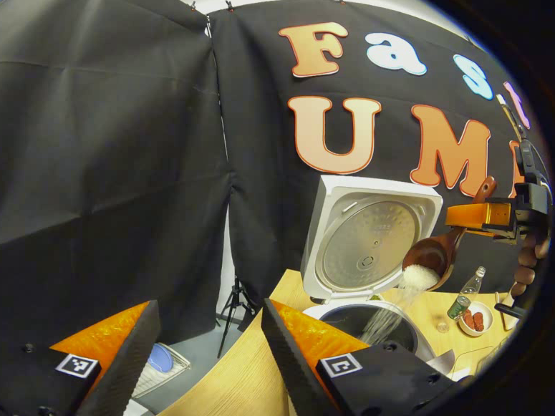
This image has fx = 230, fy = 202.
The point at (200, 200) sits 84.1 centimetres from the camera.
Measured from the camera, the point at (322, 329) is 10.9 centimetres away.
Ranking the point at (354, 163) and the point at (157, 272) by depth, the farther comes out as the point at (354, 163).
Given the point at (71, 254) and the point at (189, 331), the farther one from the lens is the point at (189, 331).
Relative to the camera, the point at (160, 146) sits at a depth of 59.4 centimetres.
